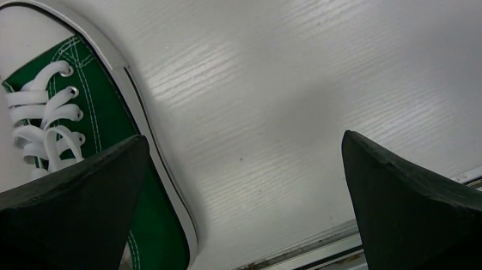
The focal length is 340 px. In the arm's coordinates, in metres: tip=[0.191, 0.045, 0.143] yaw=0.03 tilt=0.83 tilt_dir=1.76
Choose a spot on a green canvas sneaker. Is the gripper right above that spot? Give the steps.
Green canvas sneaker: at (76, 105)
Spot straight below the gripper: (277, 114)
Gap right in the image ≈ -0.139 m
Gap up in the image ≈ 0.012 m
Image right, in the arm's axes = (cos(yaw), sin(yaw)) = (cos(0.03), sin(0.03)) = (1.000, 0.030)
Image up, in the arm's axes = (-sin(yaw), cos(yaw)) = (-0.030, 1.000)
Move = gap right × image right + gap up × image up = -0.139 × (1.000, 0.030) + 0.012 × (-0.030, 1.000) = (-0.139, 0.008) m
New position = tip + move = (0.191, 0.045) + (-0.139, 0.008) = (0.052, 0.053) m
Length of the move = √((-0.139)² + 0.008²) = 0.139 m
Lined up (within 0.02 m)? 0.139 ≥ 0.02, so no
